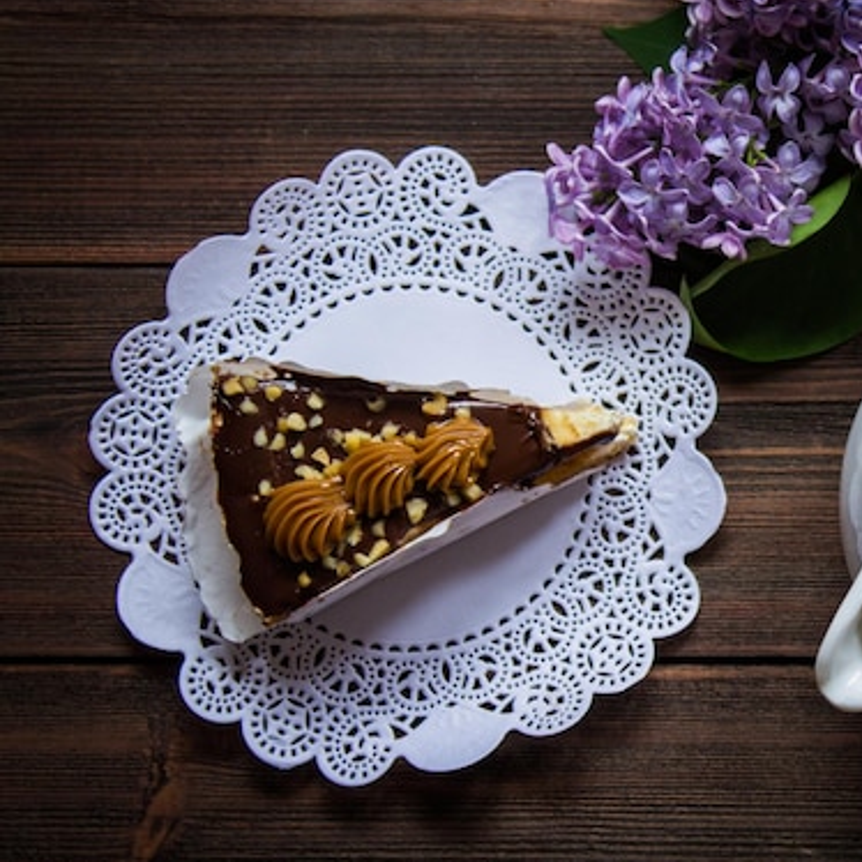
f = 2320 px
What's the physical length of the slice of cake? I need it in cm. Reply in plain English. It's 12.8 centimetres long.
What's the minimum gripper opening that fits around the white lace doily seen at (482, 591)? I need it in cm. Reply in plain English. I'd put it at 18.0 centimetres.
Report the depth value at the slice of cake. I need it in cm. Reply in plain English. 64.8 centimetres from the camera.
